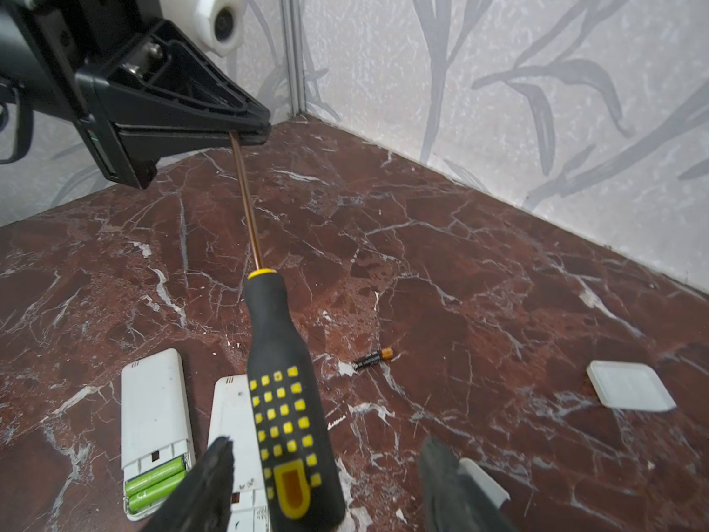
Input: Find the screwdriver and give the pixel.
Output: 281,405
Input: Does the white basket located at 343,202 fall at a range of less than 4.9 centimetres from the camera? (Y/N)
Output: white basket not found
